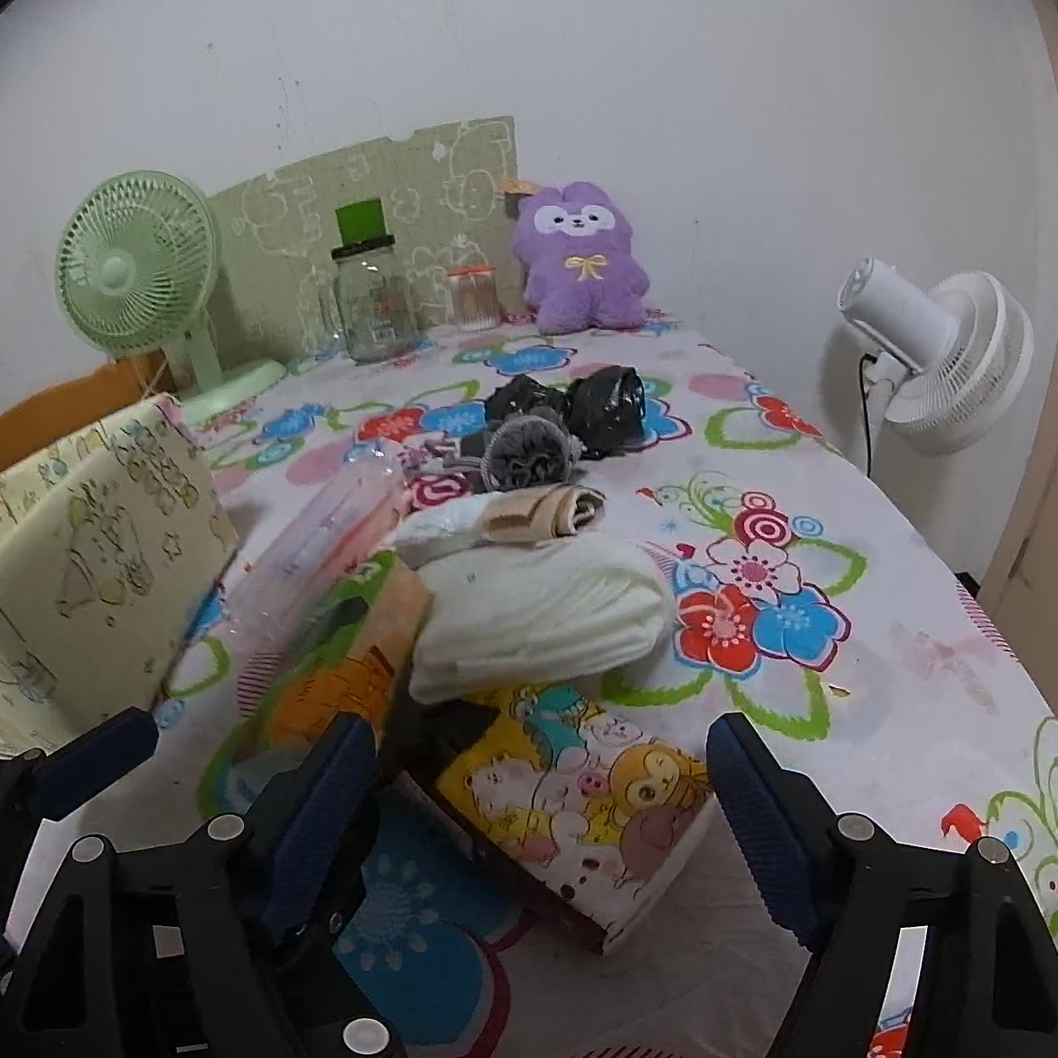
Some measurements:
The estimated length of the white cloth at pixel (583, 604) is seven centimetres.
